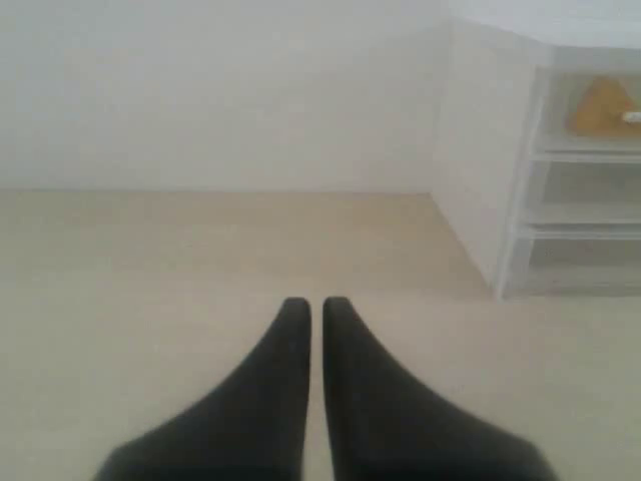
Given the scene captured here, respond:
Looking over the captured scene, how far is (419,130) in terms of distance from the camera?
2.201 ft

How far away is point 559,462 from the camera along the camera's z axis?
321mm

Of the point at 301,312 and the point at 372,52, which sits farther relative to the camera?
the point at 372,52

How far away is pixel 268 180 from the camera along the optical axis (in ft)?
2.267

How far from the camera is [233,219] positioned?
61.7 centimetres

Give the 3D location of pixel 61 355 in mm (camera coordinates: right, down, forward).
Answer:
(-203, 108, 394)

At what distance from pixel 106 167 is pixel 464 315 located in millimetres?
494

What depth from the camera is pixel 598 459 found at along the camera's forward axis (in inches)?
12.73

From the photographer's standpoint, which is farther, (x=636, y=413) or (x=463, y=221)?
(x=463, y=221)

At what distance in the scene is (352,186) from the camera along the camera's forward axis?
70.3 centimetres

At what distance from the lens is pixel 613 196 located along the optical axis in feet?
1.496

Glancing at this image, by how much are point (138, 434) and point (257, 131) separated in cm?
41.9

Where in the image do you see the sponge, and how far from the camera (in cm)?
[601, 107], 42.2 cm

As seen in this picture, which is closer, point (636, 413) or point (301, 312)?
point (301, 312)

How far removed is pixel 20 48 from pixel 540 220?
1.998 ft

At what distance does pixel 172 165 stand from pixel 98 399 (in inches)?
14.81

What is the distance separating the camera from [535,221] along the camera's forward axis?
46.0 centimetres

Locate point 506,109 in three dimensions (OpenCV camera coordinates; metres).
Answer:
(0.175, -0.101, 0.462)
